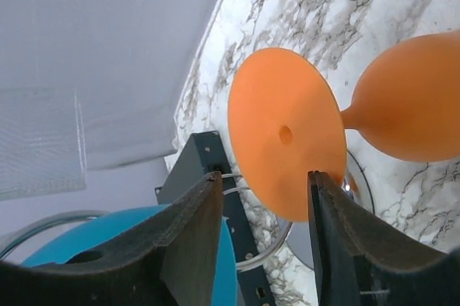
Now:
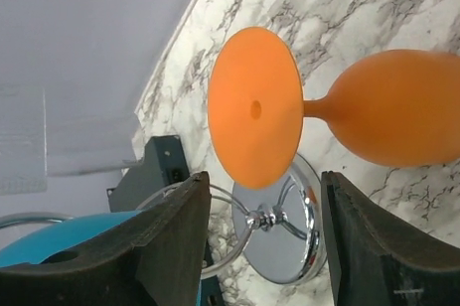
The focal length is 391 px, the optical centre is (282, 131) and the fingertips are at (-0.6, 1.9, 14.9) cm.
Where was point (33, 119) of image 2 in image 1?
[67, 119]
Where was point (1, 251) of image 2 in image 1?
[38, 251]
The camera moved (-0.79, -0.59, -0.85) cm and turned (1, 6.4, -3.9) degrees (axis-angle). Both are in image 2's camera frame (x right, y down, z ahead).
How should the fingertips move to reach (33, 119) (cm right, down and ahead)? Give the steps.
Same point in image 1: (67, 119)
Lens distortion: small, but the shift is too small to rely on once the turn is undone
Depth by eye ≈ 22.9 cm
Right of the camera ≈ -14.8 cm
Down from the camera ≈ -0.7 cm
From the fingertips = (right, down, depth) − fingertips = (-14.8, -0.7, 22.9) − (-0.6, 1.9, 14.9) = (-14.2, -2.6, 8.0) cm
Between the fingers? no
